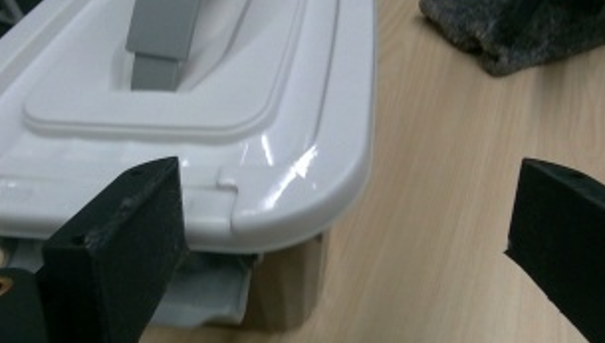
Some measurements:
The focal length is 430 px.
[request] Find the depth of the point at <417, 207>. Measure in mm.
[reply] 286
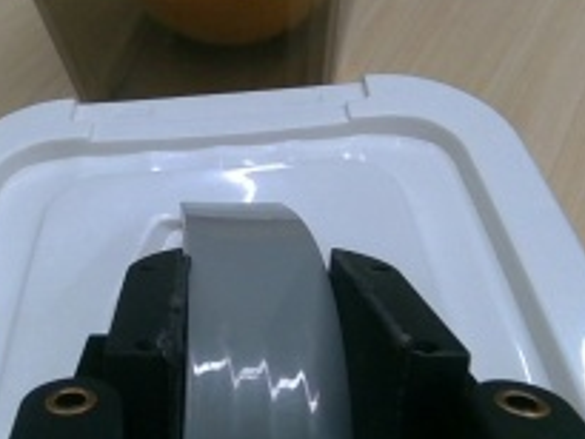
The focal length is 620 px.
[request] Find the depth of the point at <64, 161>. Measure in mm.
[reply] 181
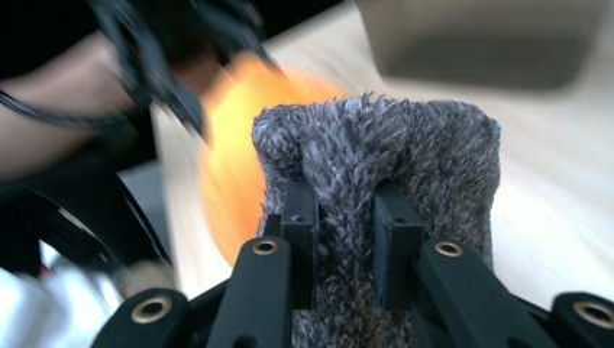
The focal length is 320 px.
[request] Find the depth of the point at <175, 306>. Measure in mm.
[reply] 55
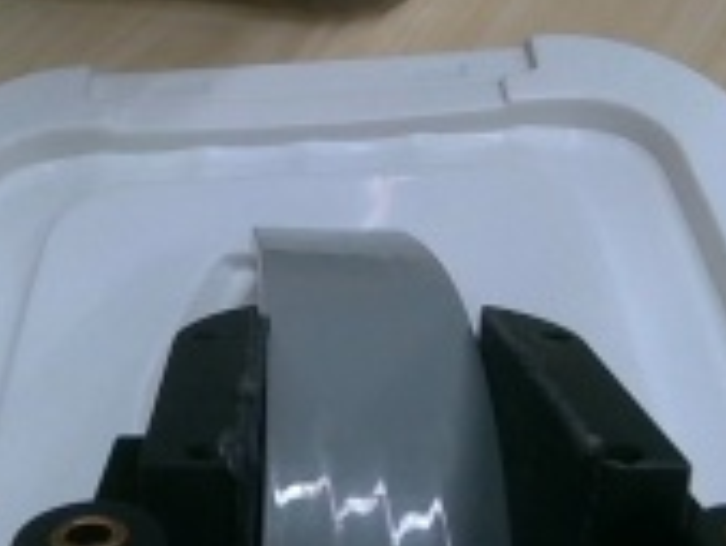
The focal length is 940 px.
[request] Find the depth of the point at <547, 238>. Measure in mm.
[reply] 180
